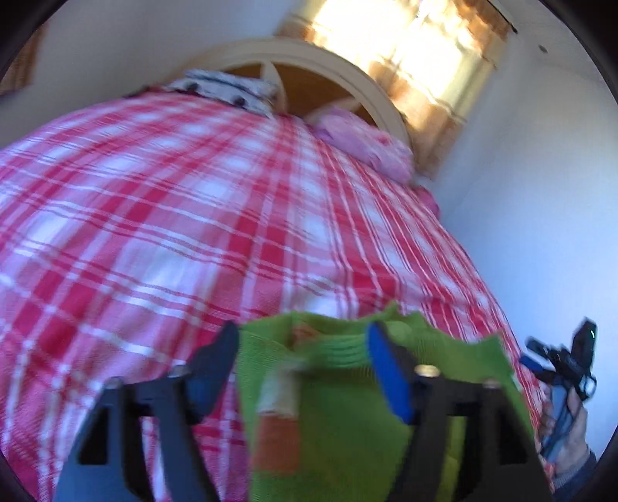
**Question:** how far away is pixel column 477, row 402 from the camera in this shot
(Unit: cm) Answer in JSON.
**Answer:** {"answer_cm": 5.5}

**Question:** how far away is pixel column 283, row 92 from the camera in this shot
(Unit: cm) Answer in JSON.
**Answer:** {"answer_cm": 135.0}

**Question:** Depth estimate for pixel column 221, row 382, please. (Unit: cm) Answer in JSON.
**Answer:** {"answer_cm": 7.9}

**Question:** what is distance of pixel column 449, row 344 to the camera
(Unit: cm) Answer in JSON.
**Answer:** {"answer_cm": 28.9}

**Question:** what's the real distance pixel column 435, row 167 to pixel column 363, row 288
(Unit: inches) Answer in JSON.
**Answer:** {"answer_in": 78.7}

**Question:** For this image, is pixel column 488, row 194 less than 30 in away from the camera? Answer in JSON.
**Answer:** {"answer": false}

